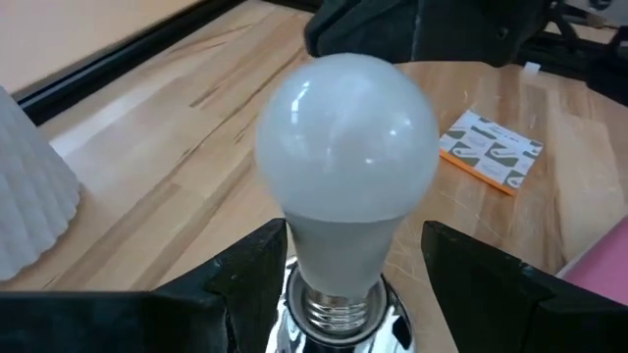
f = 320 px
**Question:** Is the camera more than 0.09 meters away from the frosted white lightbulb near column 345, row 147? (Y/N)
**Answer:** N

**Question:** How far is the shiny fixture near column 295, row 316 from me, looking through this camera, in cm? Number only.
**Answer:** 16.1

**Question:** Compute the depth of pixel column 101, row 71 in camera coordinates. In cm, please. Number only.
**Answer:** 32.4

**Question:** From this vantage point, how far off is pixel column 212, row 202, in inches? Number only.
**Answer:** 9.4

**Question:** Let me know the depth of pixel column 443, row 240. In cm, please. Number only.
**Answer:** 8.7

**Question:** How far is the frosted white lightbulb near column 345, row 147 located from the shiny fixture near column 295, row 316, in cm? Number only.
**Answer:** 11.8

